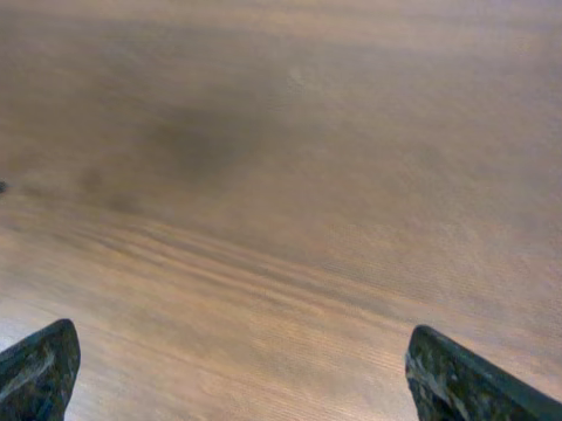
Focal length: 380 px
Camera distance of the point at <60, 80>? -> around 41.8 centimeters
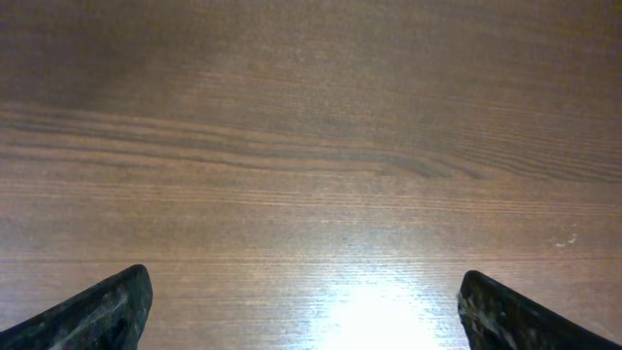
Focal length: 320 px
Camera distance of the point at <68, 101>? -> around 21.6 centimeters
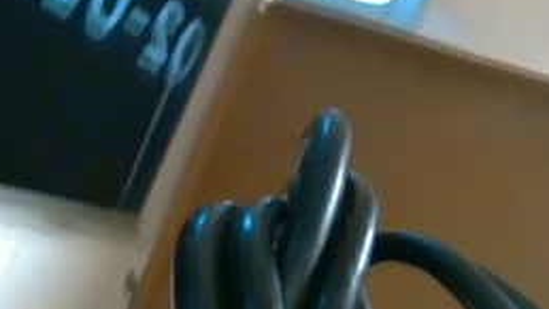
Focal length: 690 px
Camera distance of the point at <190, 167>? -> around 106.9 centimeters
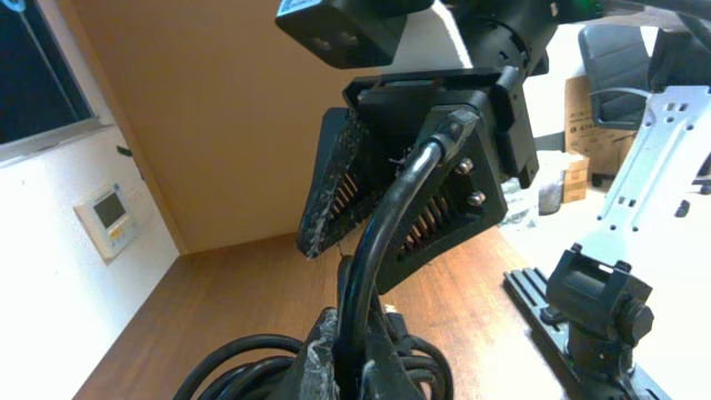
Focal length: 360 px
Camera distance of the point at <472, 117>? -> around 14.1 centimeters
